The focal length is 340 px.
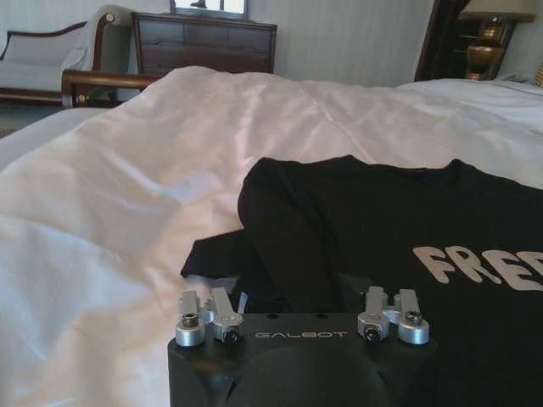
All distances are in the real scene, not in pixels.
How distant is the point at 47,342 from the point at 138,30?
304.5cm

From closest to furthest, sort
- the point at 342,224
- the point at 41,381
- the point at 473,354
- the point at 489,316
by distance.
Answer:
the point at 41,381 → the point at 473,354 → the point at 489,316 → the point at 342,224

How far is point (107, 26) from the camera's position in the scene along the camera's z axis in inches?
96.43

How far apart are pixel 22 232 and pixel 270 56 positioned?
2.948 m

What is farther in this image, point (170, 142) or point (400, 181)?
point (170, 142)

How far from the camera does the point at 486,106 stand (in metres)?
1.103

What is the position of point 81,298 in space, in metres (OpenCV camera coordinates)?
(-0.135, 0.064, 0.236)

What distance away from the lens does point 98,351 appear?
0.683 ft

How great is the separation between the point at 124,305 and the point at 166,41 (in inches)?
117.18

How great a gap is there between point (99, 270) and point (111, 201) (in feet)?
0.284

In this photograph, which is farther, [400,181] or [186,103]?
[186,103]

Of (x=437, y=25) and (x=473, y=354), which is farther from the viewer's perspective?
(x=437, y=25)

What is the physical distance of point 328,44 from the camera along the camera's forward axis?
332.8 centimetres

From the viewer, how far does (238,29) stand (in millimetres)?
2745

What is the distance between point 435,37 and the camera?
3.254 meters

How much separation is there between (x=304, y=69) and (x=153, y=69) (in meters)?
1.482

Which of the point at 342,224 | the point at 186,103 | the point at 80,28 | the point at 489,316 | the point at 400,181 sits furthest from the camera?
the point at 80,28

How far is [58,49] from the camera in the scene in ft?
9.739

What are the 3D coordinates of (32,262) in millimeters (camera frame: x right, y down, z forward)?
(-167, 38, 231)

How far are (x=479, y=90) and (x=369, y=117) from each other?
25.27 inches

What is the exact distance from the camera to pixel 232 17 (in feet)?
10.157

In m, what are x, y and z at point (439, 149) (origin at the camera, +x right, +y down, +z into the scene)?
(0.314, -0.111, 0.628)

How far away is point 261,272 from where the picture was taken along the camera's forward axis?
258 mm
